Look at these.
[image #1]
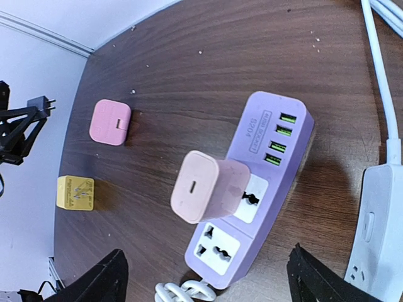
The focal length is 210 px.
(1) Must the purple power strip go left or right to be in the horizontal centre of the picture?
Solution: left
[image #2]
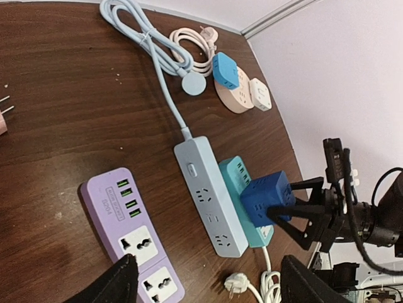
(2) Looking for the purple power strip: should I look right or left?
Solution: left
